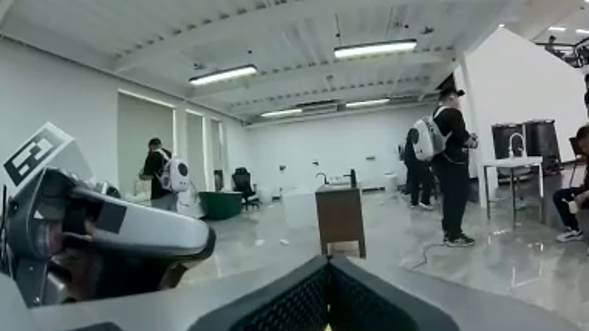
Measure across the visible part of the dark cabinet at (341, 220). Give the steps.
Physical size ≈ 43.6 cm
Edge pixels: (319, 223), (362, 219)
Size in pixels = √((362 - 319)² + (223 - 219)²) = 43 px
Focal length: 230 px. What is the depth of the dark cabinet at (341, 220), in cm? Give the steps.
Depth = focal length · physical size / size in pixels = 230 · 43.6 / 43 = 233.2 cm
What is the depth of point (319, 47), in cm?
359.3
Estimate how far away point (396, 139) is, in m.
4.900
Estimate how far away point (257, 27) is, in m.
2.486
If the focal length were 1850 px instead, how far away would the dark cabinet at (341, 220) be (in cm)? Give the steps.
Depth = focal length · physical size / size in pixels = 1850 · 43.6 / 43 = 1875.8 cm
